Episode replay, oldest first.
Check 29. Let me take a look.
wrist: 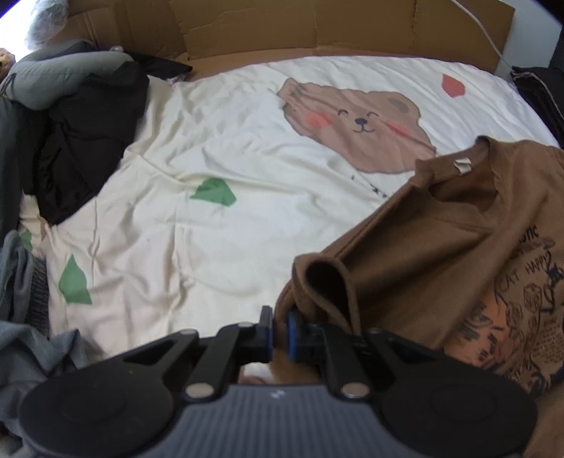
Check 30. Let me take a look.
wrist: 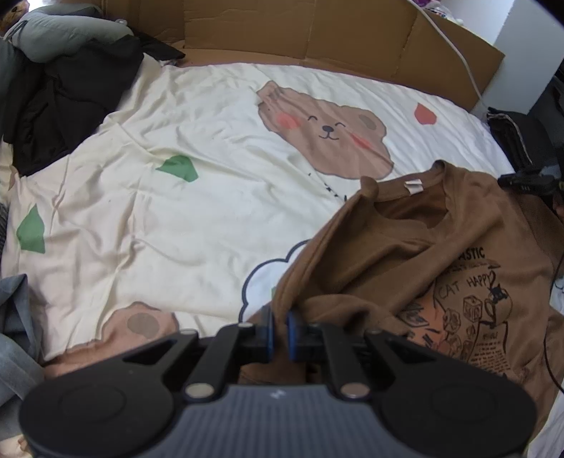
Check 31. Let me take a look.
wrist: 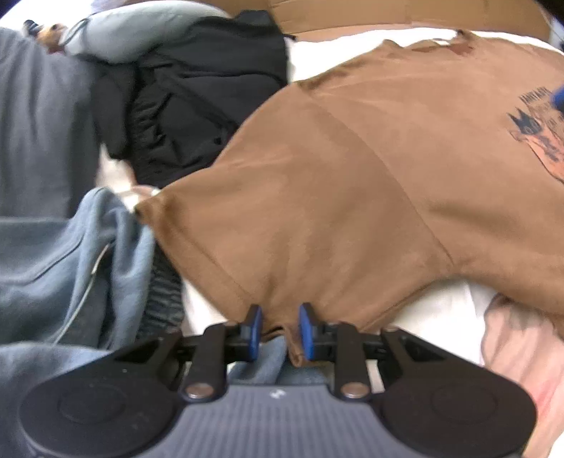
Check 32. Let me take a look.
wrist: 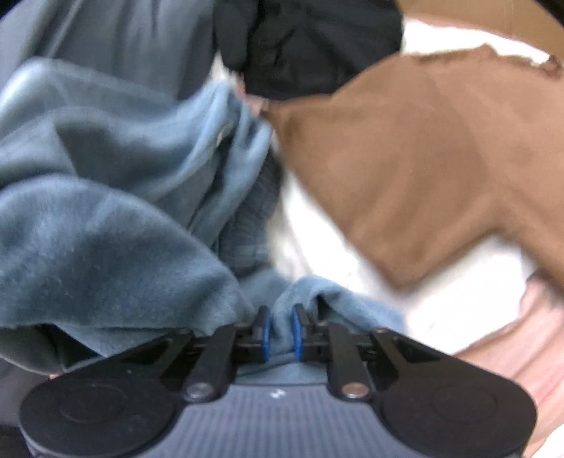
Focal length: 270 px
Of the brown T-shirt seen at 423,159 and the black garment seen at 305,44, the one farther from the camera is the black garment.
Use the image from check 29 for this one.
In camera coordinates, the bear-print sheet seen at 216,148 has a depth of 31.7 cm.
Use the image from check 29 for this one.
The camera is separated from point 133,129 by 32.1 cm.
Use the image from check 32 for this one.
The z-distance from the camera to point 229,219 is 18.2 cm.
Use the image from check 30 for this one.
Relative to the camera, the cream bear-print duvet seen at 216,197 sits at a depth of 27.5 cm.
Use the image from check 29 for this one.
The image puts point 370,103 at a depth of 33.7 cm.
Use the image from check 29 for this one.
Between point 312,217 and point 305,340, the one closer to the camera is point 305,340.
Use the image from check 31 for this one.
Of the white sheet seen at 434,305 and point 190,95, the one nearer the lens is the white sheet seen at 434,305.
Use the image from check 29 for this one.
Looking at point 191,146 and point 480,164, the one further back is point 191,146.
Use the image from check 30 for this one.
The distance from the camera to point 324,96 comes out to 40.3 cm.
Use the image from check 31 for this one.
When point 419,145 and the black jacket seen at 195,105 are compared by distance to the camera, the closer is point 419,145.
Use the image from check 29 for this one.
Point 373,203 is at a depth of 25.8 cm.
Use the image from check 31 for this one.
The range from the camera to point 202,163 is 23.6 cm.
